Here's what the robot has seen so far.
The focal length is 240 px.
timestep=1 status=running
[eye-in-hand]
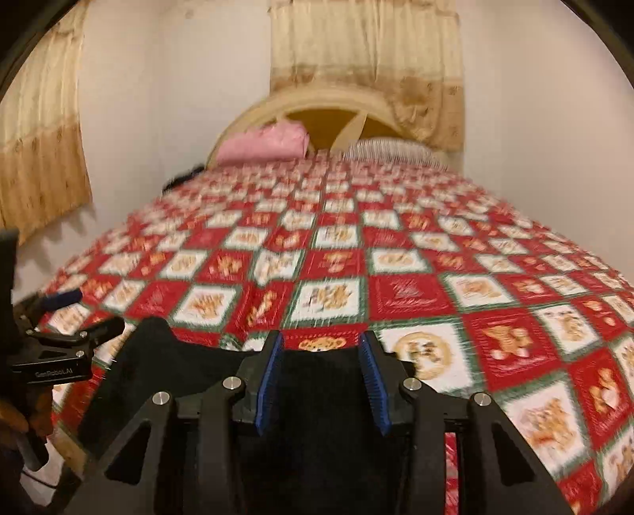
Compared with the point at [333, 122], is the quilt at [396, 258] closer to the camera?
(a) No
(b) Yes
b
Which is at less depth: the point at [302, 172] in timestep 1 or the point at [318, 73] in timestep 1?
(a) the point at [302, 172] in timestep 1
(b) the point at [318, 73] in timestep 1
a
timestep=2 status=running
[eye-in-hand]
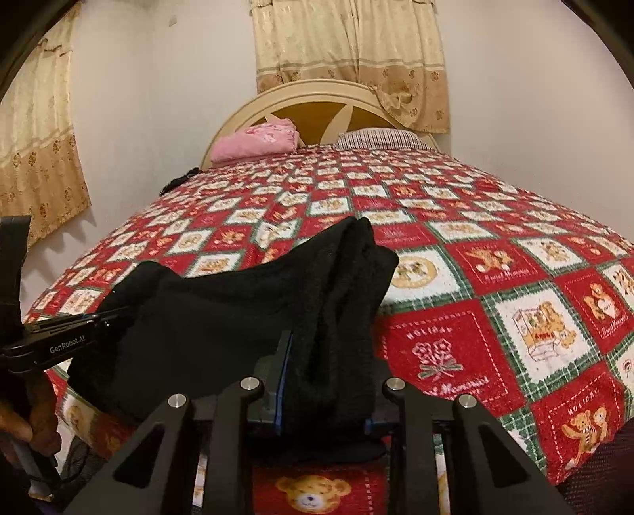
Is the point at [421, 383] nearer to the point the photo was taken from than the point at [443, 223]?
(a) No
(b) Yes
b
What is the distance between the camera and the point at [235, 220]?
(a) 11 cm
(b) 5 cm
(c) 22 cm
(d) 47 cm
d
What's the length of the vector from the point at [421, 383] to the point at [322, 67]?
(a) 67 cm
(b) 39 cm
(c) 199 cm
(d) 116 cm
c
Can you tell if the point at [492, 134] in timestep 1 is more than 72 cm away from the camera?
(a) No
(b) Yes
b
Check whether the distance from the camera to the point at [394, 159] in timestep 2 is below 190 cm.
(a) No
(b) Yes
b
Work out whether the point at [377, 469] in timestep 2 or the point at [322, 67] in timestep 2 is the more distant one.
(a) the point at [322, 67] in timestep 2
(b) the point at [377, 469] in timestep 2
a
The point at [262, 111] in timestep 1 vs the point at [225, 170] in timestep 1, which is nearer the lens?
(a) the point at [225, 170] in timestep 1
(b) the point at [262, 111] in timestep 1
a
